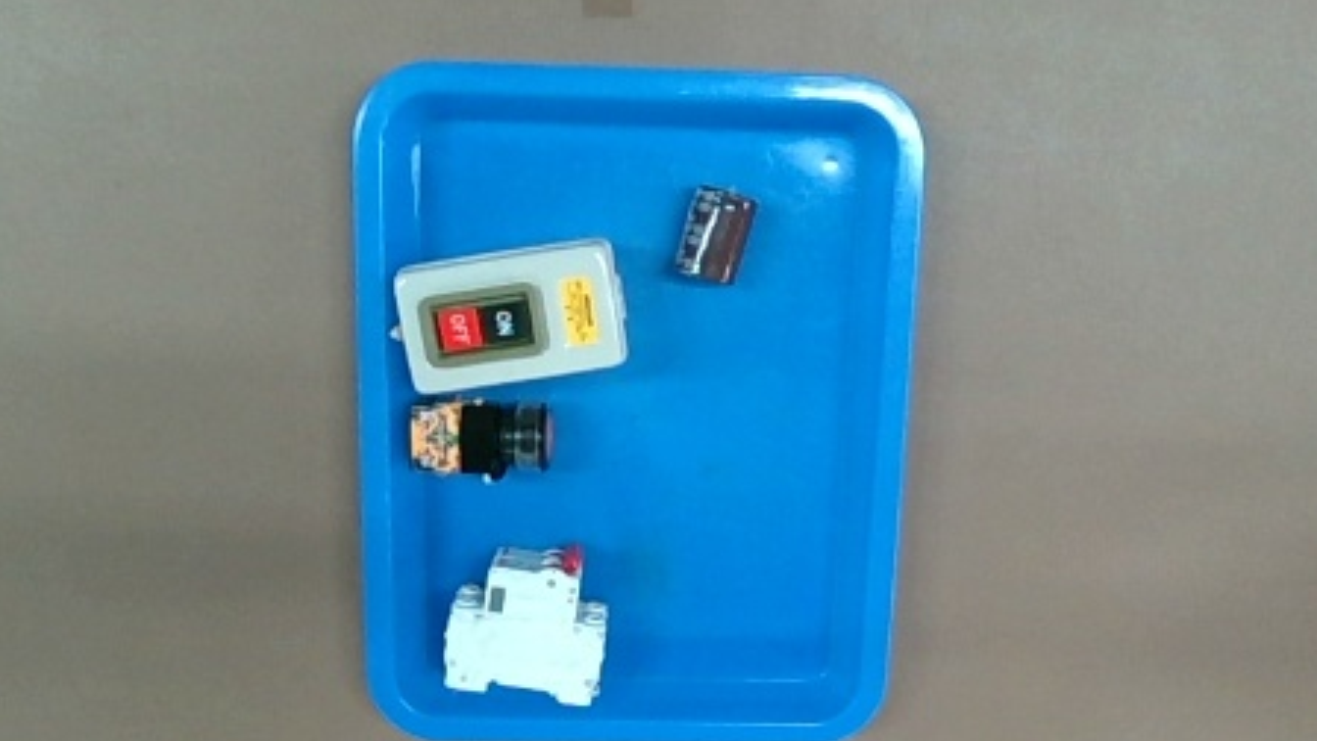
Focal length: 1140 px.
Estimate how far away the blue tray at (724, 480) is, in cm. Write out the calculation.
Actual size: about 26.3 cm
Opposite edges: (358, 399), (905, 414)
Apparent size = sqrt((905 - 358)^2 + (414 - 399)^2) = 547 px
Depth = focal length * actual size / apparent size = 1140 * 26.3 / 547 = 54.8 cm
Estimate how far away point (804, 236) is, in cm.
56.1
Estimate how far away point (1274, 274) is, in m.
0.572
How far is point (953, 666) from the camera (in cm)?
61.4
